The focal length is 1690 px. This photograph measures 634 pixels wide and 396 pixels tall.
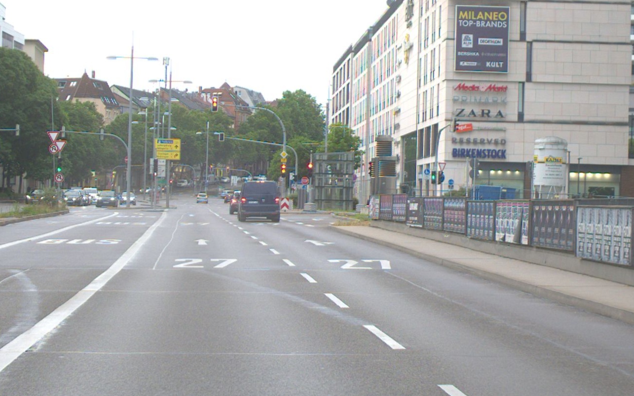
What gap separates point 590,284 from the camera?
27130mm

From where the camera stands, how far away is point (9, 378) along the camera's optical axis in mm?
13593

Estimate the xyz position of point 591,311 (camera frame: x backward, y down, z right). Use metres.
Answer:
(-22.62, 1.50, 3.65)

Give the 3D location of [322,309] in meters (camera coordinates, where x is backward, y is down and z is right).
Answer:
(-22.03, 1.44, 0.07)

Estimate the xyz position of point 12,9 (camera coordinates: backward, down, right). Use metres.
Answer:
(-70.65, -7.89, -12.80)

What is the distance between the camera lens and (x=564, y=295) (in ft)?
80.7

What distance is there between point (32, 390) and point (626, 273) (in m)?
15.8

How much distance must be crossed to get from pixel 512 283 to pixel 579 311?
5944mm

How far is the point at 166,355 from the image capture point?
15915 millimetres

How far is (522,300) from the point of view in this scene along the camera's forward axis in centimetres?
2528

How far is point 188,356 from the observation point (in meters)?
15.7

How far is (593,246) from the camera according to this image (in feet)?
96.0

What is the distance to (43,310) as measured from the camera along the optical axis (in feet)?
70.9

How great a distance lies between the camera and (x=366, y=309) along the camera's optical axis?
22.5m
